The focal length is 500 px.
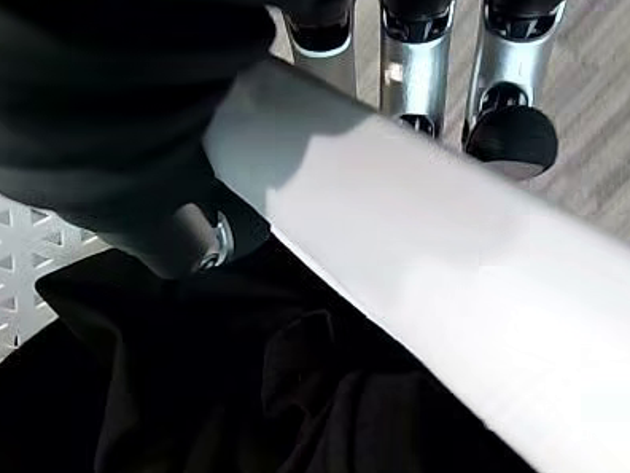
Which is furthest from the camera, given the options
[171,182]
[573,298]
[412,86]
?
[412,86]

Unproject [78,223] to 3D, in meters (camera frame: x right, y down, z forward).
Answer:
(-0.036, -0.002, 0.080)

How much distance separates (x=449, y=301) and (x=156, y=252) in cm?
5.4

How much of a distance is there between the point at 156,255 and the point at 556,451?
73 mm

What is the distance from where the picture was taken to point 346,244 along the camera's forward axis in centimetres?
8.1

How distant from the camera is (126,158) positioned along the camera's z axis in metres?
0.068

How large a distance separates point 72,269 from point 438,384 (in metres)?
0.131

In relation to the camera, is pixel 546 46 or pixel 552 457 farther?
pixel 546 46

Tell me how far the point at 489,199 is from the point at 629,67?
81.6cm

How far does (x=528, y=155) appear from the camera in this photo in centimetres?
10.8

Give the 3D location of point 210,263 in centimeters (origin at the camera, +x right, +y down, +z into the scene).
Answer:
(-2.2, 0.6, 10.6)

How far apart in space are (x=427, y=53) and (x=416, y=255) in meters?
0.068

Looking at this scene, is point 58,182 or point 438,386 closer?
point 58,182

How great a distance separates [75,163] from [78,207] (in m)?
0.011

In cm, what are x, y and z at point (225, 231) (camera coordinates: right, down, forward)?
(-1.8, -0.1, 10.4)

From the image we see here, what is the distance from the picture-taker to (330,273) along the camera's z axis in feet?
0.275

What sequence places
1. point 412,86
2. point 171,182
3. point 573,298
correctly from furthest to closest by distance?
point 412,86, point 171,182, point 573,298

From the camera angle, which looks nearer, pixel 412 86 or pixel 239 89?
pixel 239 89

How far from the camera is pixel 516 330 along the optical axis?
62 mm

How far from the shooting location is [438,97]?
0.133 m

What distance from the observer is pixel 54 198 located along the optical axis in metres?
0.070

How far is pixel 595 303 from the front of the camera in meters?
0.056

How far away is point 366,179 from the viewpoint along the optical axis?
7.6cm
